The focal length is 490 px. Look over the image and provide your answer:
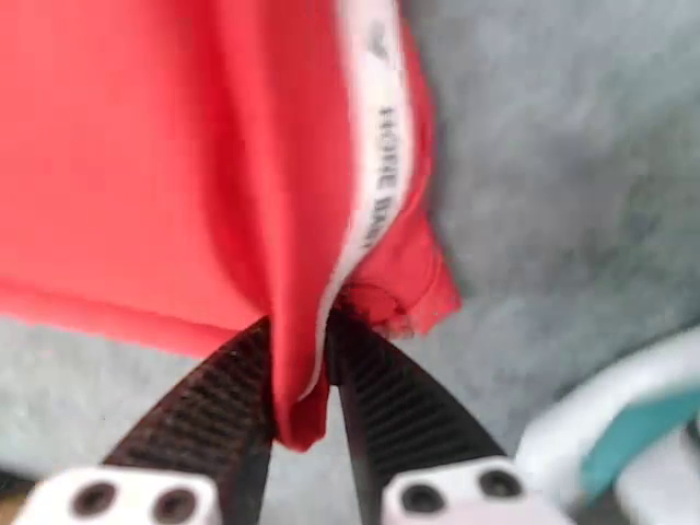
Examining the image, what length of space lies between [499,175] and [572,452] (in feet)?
0.246

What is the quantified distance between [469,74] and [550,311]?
6.6cm

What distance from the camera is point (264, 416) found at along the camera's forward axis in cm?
9.7

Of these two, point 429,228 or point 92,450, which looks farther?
point 92,450

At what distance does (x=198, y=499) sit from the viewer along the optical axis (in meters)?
0.072

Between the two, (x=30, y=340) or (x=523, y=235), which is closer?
(x=523, y=235)

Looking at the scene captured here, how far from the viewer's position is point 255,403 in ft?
0.322

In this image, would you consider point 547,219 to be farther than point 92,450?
No

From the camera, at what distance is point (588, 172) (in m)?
0.102

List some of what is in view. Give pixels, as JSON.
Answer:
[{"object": "white printed band", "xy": [372, 165]}, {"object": "red shirt", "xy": [142, 142]}]

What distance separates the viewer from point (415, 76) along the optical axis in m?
0.094

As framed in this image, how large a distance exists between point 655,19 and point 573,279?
0.193ft

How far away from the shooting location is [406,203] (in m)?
0.110

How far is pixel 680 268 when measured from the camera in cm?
11.4

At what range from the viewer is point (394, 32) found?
3.56 inches

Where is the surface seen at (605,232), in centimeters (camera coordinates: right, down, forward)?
(5.5, -0.7, 11.1)

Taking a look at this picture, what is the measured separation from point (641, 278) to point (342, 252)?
0.071 meters

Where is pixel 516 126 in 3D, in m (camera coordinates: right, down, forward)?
(0.031, -0.027, 0.098)
